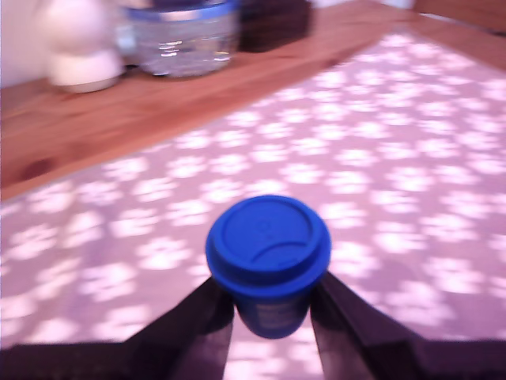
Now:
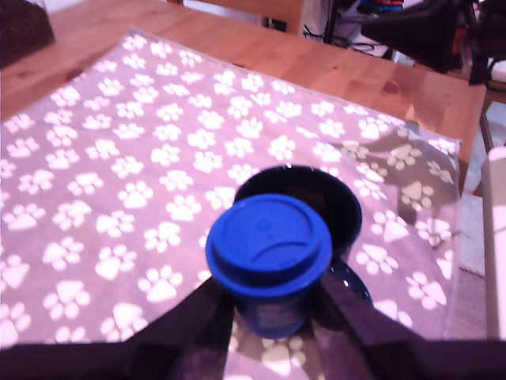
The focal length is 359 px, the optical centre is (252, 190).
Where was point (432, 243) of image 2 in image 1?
out of view
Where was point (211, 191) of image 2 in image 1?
[502, 198]
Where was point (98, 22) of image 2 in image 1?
[350, 23]
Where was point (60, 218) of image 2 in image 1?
[335, 184]
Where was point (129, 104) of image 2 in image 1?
[391, 95]
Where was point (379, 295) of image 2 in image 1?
out of view
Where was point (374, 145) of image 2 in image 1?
out of view
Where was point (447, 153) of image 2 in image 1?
out of view
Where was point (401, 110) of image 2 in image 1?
out of view
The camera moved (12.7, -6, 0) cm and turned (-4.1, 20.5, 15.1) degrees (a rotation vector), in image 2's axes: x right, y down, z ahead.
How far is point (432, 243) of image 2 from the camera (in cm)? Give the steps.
In image 1: out of view, so can't triangulate
Depth ≈ 32.7 cm
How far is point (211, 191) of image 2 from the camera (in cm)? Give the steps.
In image 1: (502, 198)
Lens distortion: small
Corrected for the turn = (502, 198) rotated by (4.1, -20.5, -15.1) degrees = (338, 133)
Parallax in x = 338 - 211 = 127 px
Pixels from centre = 338 - 252 = 86 px
Depth = (focal length * move right - pixels from centre * move ahead) / parallax = (359 * 12.7 - 86 * 0) / 127 = (4559.3 - 0) / 127 = 4559.3 / 127 = 35.9 cm
